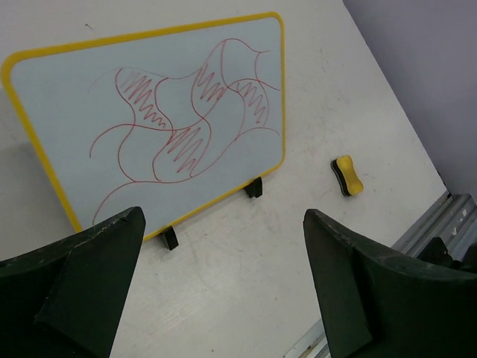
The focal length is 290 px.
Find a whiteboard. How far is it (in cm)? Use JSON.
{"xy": [161, 121], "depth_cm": 29.6}
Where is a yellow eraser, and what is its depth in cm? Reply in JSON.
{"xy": [352, 186], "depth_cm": 52.0}
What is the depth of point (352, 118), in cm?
59.7
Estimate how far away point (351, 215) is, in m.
0.53
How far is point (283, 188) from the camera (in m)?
0.47
